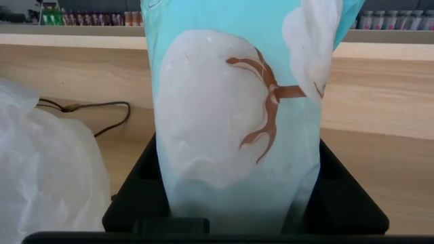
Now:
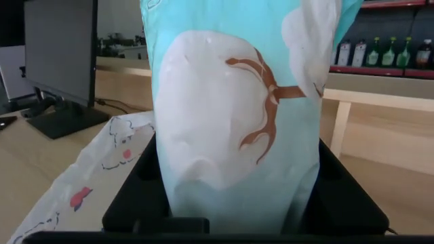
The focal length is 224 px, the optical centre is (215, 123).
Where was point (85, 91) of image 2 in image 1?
out of view
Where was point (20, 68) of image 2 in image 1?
out of view
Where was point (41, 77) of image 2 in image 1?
out of view
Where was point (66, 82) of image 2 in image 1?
out of view
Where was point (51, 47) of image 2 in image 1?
out of view
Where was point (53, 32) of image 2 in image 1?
out of view
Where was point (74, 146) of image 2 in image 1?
out of view
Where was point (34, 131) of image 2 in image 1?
out of view
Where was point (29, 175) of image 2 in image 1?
out of view
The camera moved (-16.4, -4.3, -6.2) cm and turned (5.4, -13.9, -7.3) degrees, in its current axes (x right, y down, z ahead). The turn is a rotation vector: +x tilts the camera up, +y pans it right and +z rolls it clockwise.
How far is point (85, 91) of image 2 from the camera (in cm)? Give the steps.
In image 1: out of view, so can't triangulate
Depth ≈ 54.9 cm
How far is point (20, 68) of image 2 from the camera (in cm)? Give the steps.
In image 1: out of view, so can't triangulate
Depth ≈ 103.8 cm
